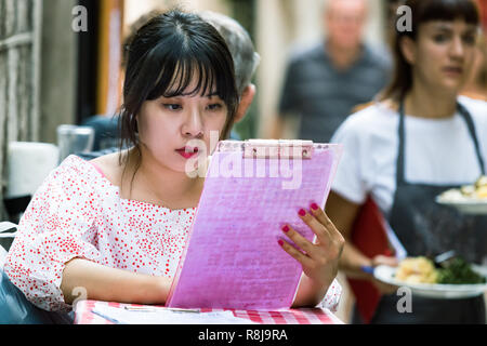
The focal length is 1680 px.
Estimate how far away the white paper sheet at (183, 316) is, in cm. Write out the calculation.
Opposite edges: (91, 312), (253, 322)
Physical span ≈ 30.0 cm
Apparent span = sqrt((253 - 91)^2 + (322 - 312)^2) = 162 px
Distance = focal length * physical span / apparent span = 1680 * 30.0 / 162 = 311.1 cm
